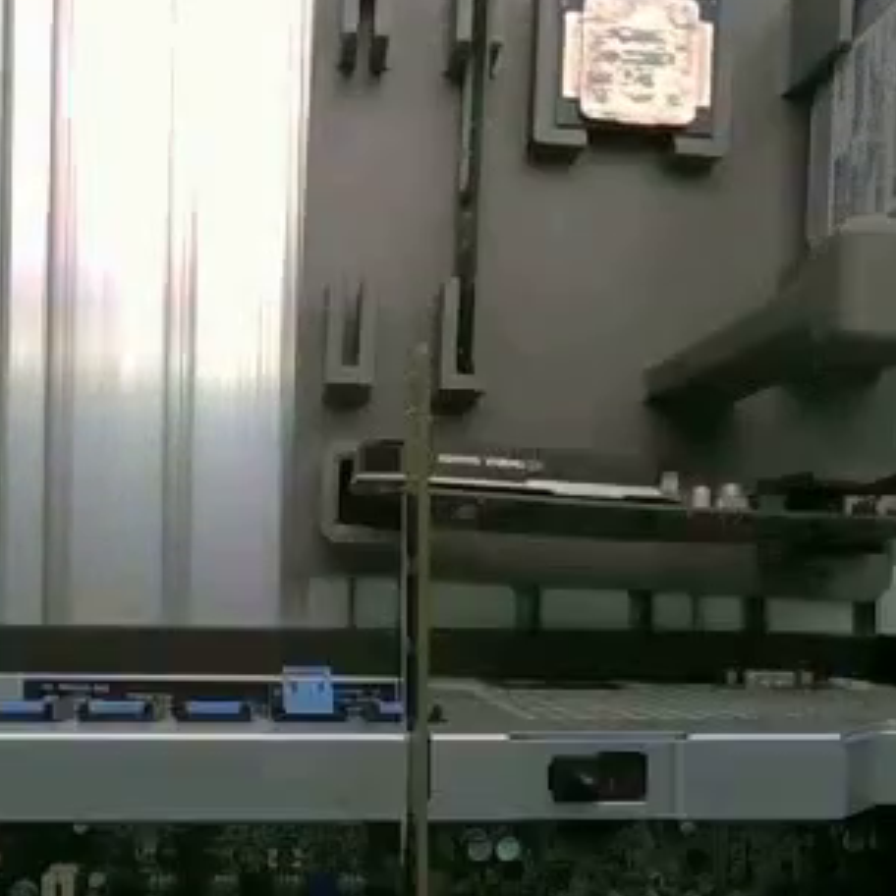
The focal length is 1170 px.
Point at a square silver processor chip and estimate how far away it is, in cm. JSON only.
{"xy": [646, 42], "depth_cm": 37.4}
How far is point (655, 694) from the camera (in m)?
0.329
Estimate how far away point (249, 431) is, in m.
0.385
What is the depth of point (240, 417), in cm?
38.5
